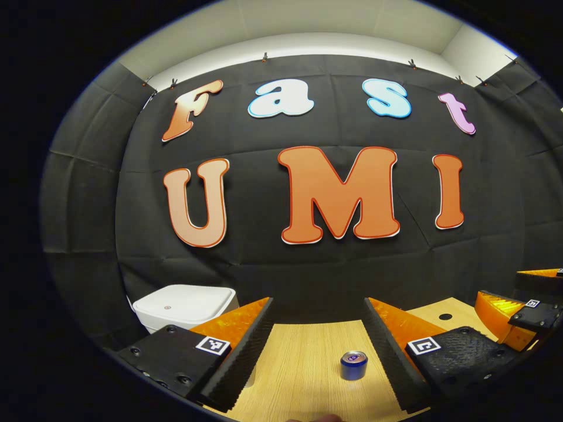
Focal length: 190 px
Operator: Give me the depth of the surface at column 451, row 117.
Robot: around 45.2 cm
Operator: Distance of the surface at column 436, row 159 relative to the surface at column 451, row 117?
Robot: around 30.1 cm
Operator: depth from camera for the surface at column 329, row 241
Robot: around 55.7 cm
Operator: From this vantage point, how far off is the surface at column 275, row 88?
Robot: around 64.5 cm
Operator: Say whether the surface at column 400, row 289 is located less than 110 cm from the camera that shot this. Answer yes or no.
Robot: yes
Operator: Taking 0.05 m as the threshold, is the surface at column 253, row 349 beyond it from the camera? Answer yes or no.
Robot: yes
